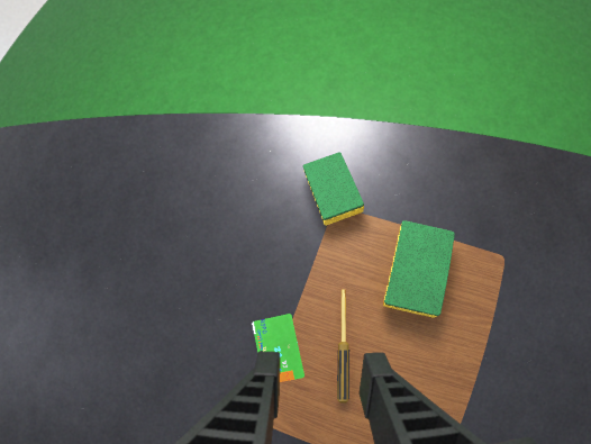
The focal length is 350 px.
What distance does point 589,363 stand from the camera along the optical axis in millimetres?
334

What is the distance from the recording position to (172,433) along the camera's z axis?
404 mm

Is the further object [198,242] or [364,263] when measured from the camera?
[198,242]

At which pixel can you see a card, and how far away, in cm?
[282,342], 42.8 cm

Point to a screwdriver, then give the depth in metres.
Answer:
(343, 359), 0.395 metres

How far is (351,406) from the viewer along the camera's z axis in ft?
1.263

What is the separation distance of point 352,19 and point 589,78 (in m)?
1.542

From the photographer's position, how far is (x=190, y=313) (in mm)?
464

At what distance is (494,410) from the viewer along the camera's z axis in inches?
13.67

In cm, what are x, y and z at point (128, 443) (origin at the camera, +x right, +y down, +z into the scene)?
(-25.2, 33.4, 40.5)

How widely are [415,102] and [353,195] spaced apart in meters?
1.317

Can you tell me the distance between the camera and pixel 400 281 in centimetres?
40.4

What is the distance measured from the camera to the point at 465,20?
5.620ft

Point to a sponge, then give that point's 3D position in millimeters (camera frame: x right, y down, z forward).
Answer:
(419, 269), at (153, 58, 405)

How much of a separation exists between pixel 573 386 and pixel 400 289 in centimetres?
30.3

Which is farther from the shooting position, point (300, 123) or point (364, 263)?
point (300, 123)

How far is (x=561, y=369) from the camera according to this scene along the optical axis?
0.344 metres

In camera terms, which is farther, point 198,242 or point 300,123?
point 300,123

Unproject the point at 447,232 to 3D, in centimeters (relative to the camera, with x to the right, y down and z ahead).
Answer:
(19.5, 1.3, 41.4)

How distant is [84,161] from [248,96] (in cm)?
125.3
